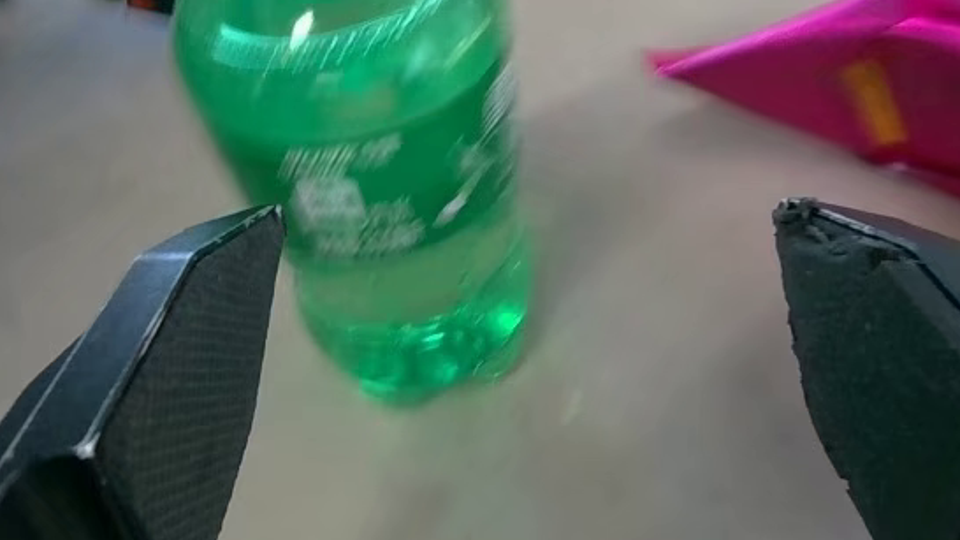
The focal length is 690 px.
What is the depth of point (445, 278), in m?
0.150
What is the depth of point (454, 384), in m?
0.178
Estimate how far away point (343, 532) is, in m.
0.154
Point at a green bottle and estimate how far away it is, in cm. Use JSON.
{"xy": [343, 36], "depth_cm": 11.2}
